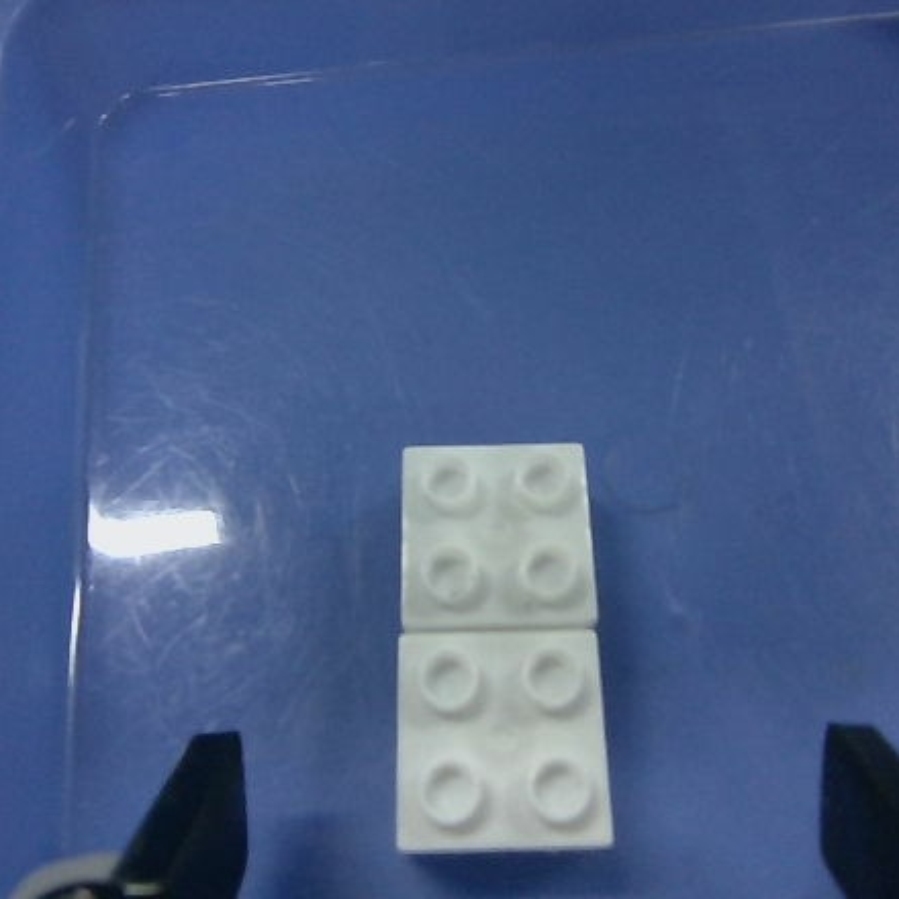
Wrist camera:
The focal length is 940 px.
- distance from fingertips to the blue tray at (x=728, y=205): 5.0 inches.
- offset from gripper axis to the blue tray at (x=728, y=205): Right 1.9 inches; up 3.9 inches.
